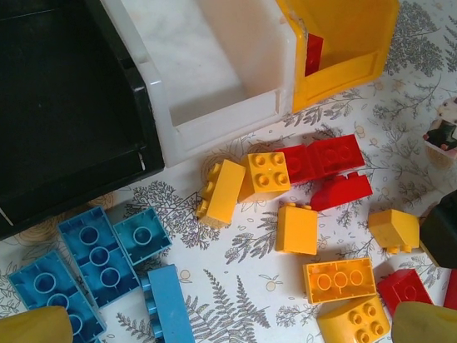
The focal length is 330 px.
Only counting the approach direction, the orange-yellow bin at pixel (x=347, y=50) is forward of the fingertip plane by 30 centimeters.
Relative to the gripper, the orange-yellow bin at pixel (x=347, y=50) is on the right.
